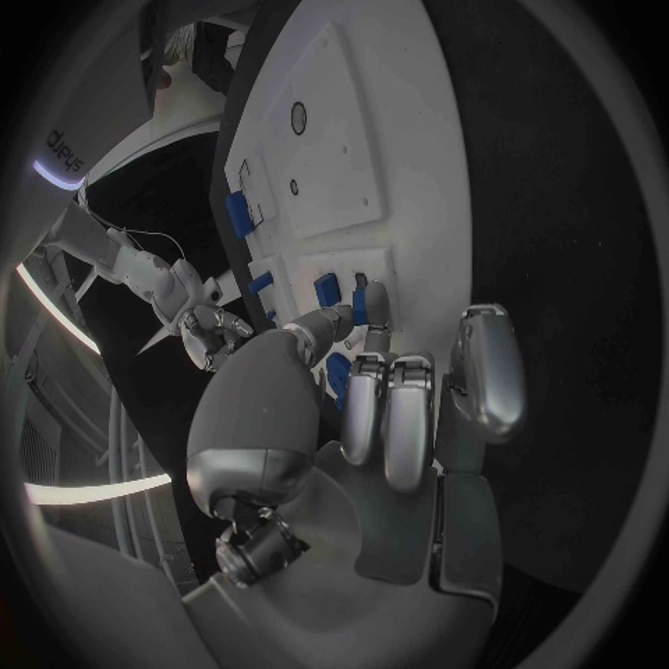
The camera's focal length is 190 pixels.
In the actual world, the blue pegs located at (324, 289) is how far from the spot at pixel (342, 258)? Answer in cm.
I'd say 2.5 cm.
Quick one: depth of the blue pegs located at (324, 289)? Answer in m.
Close to 0.153 m.
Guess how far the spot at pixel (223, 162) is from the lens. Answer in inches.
Its depth is about 11.3 in.
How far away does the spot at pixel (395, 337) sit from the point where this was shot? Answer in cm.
14.5 cm or so.
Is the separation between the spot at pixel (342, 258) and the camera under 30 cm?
yes
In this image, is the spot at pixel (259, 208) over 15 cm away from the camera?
yes
